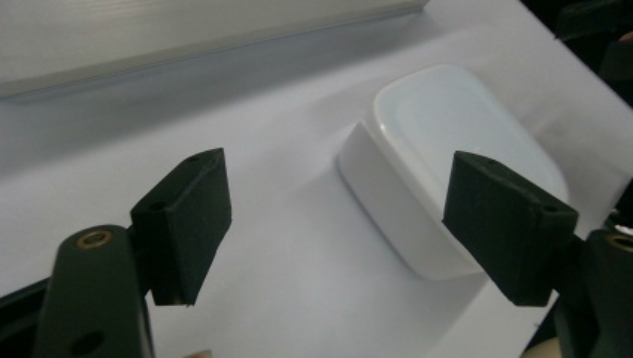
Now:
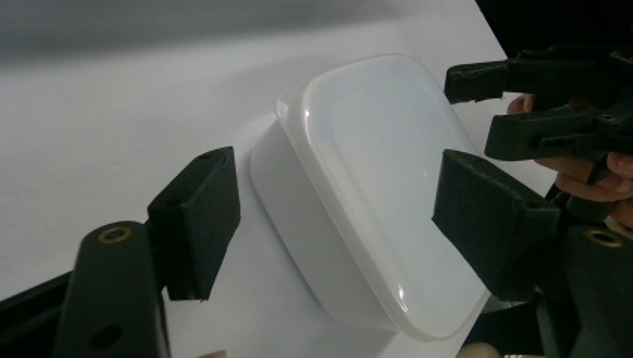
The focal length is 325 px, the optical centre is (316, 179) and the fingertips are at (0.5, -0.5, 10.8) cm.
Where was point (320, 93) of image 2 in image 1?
[386, 100]
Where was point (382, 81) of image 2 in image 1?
[434, 87]
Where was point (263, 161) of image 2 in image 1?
[350, 157]
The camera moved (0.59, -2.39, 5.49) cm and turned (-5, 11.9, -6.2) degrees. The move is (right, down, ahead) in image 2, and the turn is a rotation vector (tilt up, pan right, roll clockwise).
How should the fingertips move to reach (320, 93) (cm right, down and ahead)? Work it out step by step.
Same point in image 1: (386, 100)
Lens distortion: small
Without the rotation = (386, 100) rotated by (5, -11.9, 6.2) degrees = (328, 76)
Disparity in y = 76 - 93 = -17 px
Pixels from centre = 76 - 179 = -103 px
Depth = (focal length × move down - pixels from centre × move ahead) / disparity = (325 × (-2.39) - (-103) × 5.49) / (-17) = (-776.75 - (-565.47)) / (-17) = -211.28 / (-17) = 12.4 cm
Right of the camera = (x - centre x) × depth / focal length = (320 - 316) × 12.4 / 325 = 0.2 cm
Down from the camera = (y - centre y) × depth / focal length = (93 - 179) × 12.4 / 325 = -3.3 cm
From the fingertips = (right, down, depth) - fingertips = (0.2, -3.3, 12.4) - (0.5, -0.5, 10.8) = (-0.3, -2.8, 1.6) cm
If I closed now, would that point be between the fingertips? no
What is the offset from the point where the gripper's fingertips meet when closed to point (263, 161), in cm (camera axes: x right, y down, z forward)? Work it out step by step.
Same point in image 1: (350, 157)
Lens distortion: small
Without the rotation = (350, 157) rotated by (5, -11.9, 6.2) degrees = (286, 128)
Disparity in y = 128 - 161 = -33 px
Pixels from centre = 128 - 179 = -51 px
Depth = (focal length × move down - pixels from centre × move ahead) / disparity = (325 × (-2.39) - (-51) × 5.49) / (-33) = (-776.75 - (-279.99)) / (-33) = -496.76 / (-33) = 15.1 cm
Right of the camera = (x - centre x) × depth / focal length = (263 - 316) × 15.1 / 325 = -2.5 cm
Down from the camera = (y - centre y) × depth / focal length = (161 - 179) × 15.1 / 325 = -0.8 cm
From the fingertips = (right, down, depth) - fingertips = (-2.5, -0.8, 15.1) - (0.5, -0.5, 10.8) = (-3.0, -0.3, 4.3) cm
If I closed now, would that point be between the fingertips? no
